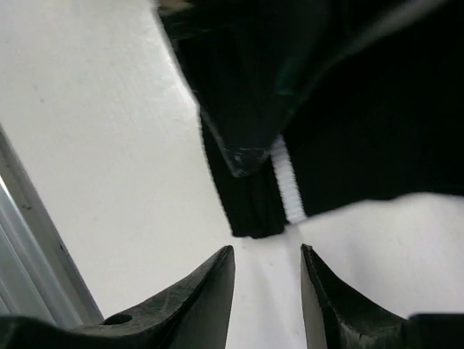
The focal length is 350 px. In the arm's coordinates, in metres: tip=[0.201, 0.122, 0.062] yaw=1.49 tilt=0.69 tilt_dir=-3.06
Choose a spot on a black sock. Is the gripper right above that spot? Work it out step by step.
Black sock: at (404, 134)
Spot straight below the gripper: (282, 226)
Offset right in the picture ≈ 0.065 m
Offset up in the picture ≈ 0.050 m
Picture right, in the arm's axes = (cos(yaw), sin(yaw)) = (cos(1.49), sin(1.49)) = (0.081, 0.997)
Picture up, in the arm's axes = (-sin(yaw), cos(yaw)) = (-0.997, 0.081)
Move = offset right · picture right + offset up · picture up = 0.065 · (0.081, 0.997) + 0.050 · (-0.997, 0.081) = (-0.045, 0.069) m
Target = tip + move = (0.201, 0.122) + (-0.045, 0.069) = (0.156, 0.191) m
Length of the move = √((-0.045)² + 0.069²) = 0.082 m
Lined up (within 0.02 m)? 0.082 ≥ 0.02, so no
